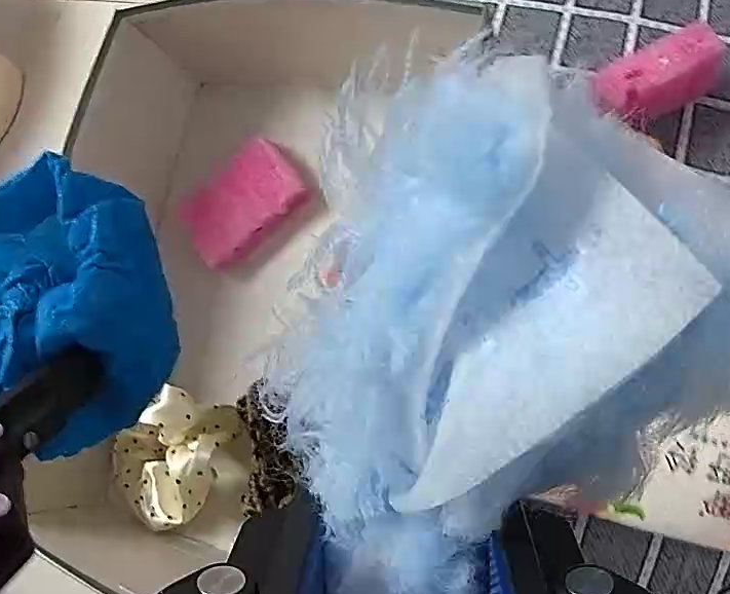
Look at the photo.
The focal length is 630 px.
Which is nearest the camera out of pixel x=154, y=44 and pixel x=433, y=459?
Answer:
pixel x=433, y=459
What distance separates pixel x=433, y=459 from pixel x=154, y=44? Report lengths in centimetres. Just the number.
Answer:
32.8
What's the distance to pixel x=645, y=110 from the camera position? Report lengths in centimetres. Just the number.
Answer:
27.4
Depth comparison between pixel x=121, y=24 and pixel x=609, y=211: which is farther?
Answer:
pixel x=121, y=24
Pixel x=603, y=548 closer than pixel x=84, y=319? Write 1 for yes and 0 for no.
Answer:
0
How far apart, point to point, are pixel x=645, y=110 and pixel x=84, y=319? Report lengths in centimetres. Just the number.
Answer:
25.7
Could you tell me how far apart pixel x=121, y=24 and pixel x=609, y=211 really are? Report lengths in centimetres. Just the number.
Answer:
30.7
